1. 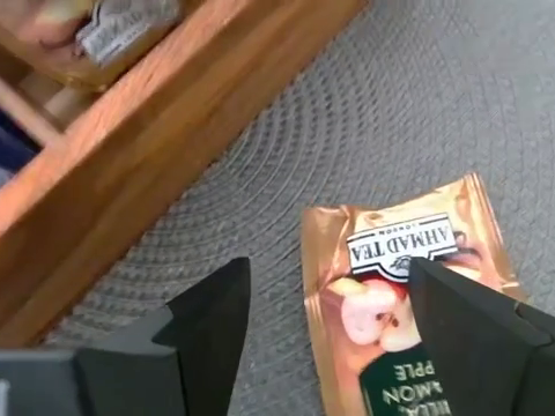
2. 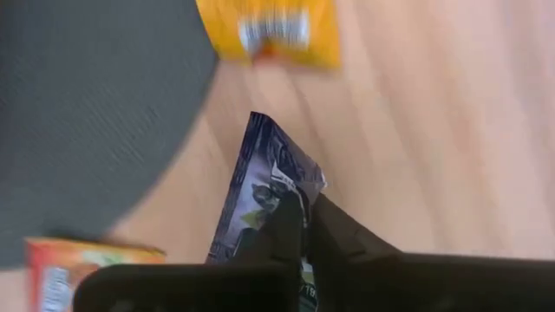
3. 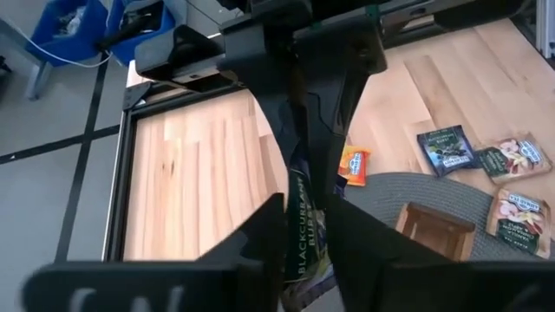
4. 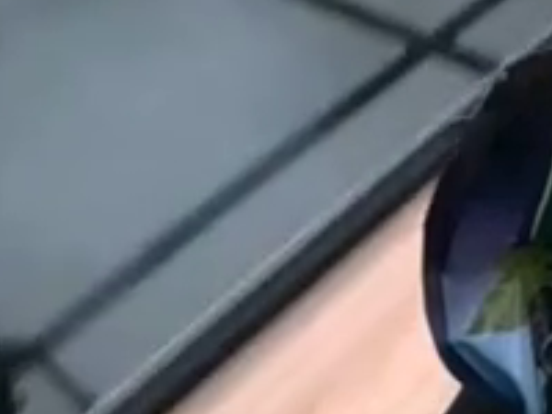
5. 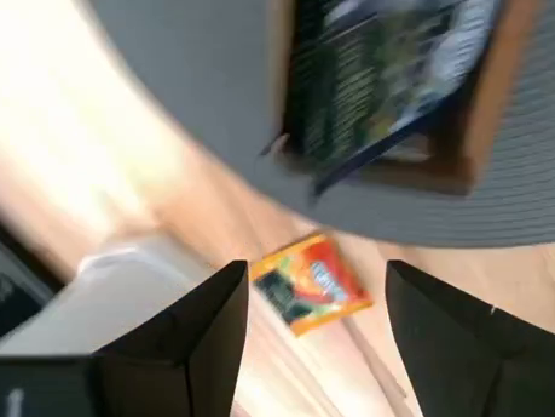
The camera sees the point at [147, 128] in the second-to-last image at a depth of 225.7 cm.
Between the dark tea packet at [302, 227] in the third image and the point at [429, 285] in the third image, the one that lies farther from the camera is the dark tea packet at [302, 227] in the third image.
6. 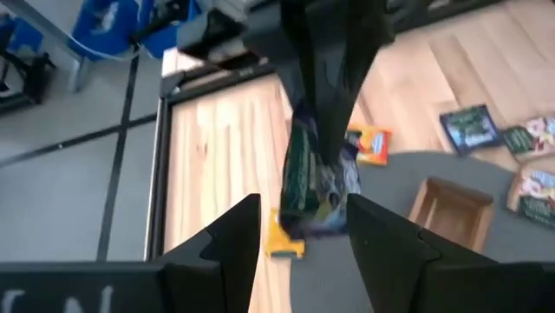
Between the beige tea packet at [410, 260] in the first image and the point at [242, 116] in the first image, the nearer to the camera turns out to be the beige tea packet at [410, 260] in the first image.
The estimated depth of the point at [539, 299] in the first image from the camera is 11.4 cm.
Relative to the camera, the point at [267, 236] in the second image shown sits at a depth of 6.9 cm.
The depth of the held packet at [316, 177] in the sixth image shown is 13.6 cm.
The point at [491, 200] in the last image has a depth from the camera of 31.3 cm.
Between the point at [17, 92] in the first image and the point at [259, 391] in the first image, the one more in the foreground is the point at [17, 92] in the first image.
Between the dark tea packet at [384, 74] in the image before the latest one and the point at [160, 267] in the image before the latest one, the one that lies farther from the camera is the point at [160, 267] in the image before the latest one.
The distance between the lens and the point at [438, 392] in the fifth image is 7.7 cm.
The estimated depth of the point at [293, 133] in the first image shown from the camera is 13.6 cm.
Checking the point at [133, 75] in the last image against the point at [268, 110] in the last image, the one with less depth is the point at [268, 110] in the last image.
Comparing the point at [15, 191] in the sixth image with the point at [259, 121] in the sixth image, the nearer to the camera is the point at [259, 121] in the sixth image.
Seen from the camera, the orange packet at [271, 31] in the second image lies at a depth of 12.3 cm.
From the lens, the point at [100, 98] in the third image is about 197.9 cm away.
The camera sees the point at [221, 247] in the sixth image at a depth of 6.5 cm.
